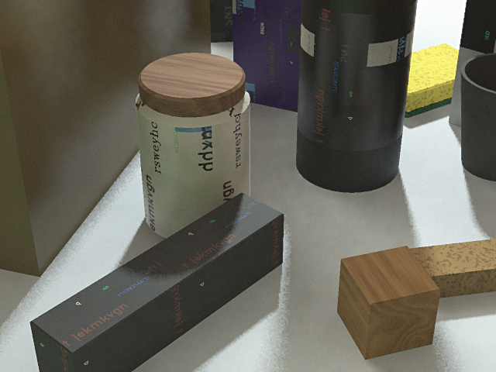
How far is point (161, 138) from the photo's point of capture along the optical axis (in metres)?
0.588

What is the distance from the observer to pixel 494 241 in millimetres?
609

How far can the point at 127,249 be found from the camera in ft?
2.086

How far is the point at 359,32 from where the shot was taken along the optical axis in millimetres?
620

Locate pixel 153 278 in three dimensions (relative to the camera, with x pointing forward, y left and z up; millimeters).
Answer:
(538, 59, -58)

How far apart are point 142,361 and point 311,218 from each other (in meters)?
0.195

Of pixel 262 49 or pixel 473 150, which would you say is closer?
pixel 473 150

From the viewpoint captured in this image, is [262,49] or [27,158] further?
[262,49]

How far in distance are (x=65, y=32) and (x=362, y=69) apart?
21.8 centimetres

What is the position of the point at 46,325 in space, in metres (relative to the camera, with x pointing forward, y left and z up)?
(0.502, 0.119, -0.082)

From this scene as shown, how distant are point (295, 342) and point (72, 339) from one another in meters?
0.147

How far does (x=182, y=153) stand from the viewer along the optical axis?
589mm

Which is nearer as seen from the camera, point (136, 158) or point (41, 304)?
point (41, 304)

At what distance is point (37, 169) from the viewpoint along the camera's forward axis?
0.580 m

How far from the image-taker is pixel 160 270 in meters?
0.545

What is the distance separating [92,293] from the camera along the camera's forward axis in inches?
20.71

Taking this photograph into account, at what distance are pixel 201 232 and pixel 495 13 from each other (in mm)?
329
